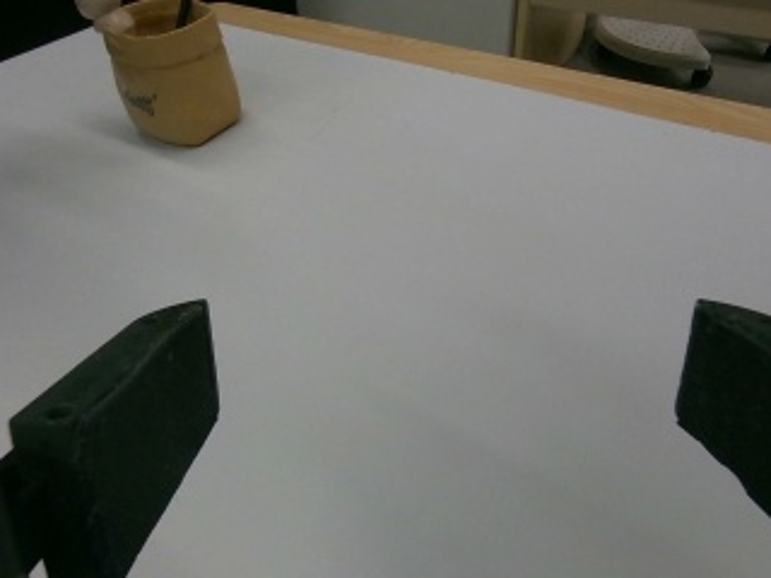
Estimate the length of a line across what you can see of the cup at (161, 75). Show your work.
Real size ≈ 7.4 cm
Endpoints: (120, 88), (226, 55)
Size in pixels = √((226 − 120)² + (88 − 55)²) = 111 px
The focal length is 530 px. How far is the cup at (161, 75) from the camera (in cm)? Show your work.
Distance = focal length × real size ÷ size in pixels = 530 × 7.4 ÷ 111 = 35.3 cm
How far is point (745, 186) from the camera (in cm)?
30.6
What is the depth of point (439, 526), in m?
0.183
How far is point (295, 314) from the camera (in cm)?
25.6
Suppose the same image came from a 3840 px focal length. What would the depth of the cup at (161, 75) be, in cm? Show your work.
Distance = focal length × real size ÷ size in pixels = 3840 × 7.4 ÷ 111 = 256.0 cm
